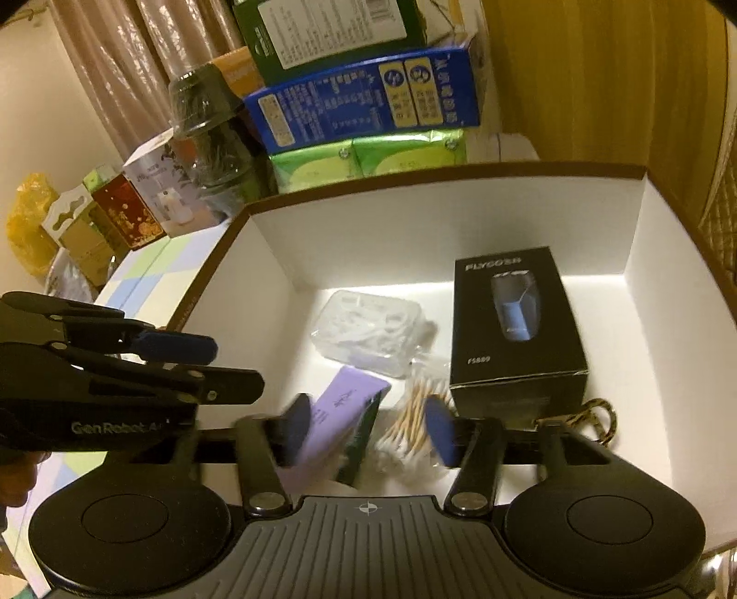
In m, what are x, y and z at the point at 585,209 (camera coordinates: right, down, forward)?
(0.170, -0.085, 0.218)

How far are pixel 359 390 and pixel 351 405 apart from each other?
1.6 centimetres

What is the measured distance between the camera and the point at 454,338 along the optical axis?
0.207m

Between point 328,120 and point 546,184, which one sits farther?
point 328,120

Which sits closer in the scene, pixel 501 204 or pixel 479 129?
pixel 501 204

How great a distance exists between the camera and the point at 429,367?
0.817 feet

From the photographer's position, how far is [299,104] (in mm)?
345

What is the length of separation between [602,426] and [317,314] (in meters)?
0.266

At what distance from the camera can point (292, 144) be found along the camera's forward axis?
0.397m

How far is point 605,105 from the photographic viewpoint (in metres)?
0.387

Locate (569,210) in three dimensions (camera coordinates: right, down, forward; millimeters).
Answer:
(157, -84, 223)

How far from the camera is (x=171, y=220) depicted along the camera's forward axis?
541 millimetres

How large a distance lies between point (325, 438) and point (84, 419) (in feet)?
0.573

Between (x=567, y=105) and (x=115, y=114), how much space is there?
2.094 meters

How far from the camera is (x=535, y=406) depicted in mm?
179

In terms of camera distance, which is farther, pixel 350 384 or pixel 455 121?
pixel 455 121

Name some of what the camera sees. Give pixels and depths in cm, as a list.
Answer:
- white box (461, 221): 25.6 cm

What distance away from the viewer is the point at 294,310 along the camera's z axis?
345mm
